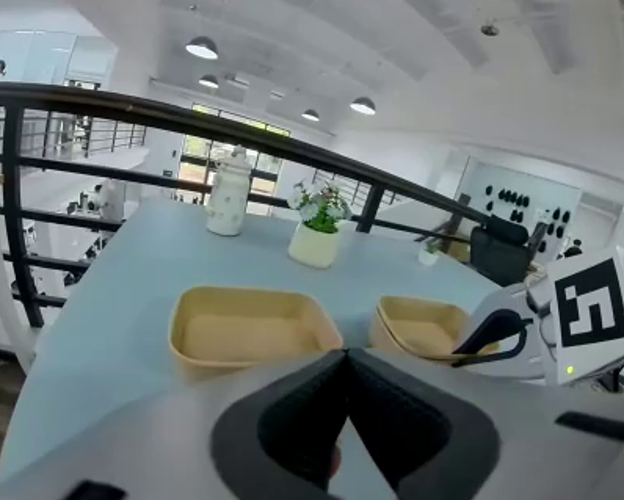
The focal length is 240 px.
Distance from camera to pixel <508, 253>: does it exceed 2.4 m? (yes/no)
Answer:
No
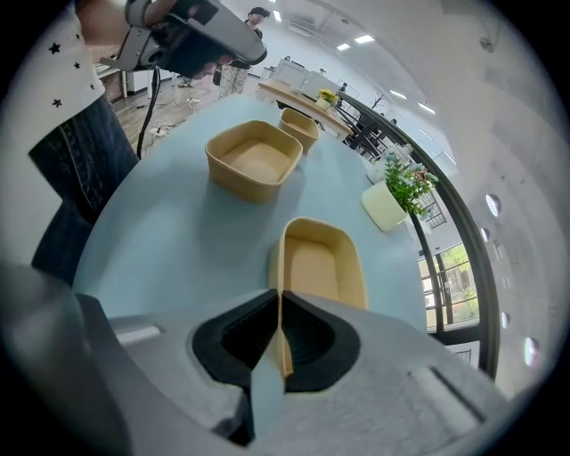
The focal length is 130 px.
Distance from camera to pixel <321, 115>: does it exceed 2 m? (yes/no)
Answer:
No
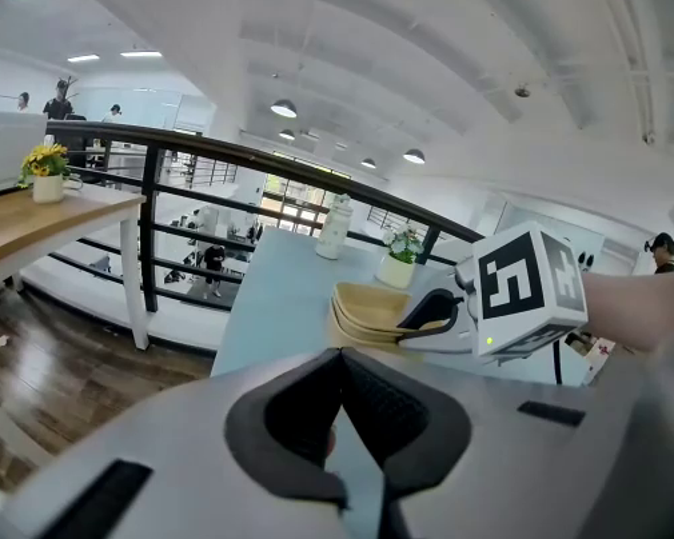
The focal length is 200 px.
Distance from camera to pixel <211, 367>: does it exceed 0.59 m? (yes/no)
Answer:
Yes
